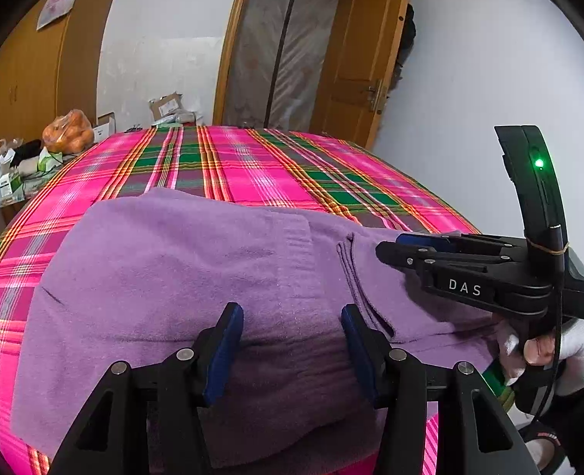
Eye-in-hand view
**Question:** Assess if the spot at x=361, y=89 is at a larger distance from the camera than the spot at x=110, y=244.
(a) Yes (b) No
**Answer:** a

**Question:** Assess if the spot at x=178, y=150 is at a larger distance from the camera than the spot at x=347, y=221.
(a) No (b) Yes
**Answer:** b

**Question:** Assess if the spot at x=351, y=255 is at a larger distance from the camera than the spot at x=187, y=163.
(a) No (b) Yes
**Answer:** a

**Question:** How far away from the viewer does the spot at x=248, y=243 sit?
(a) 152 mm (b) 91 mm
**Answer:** a

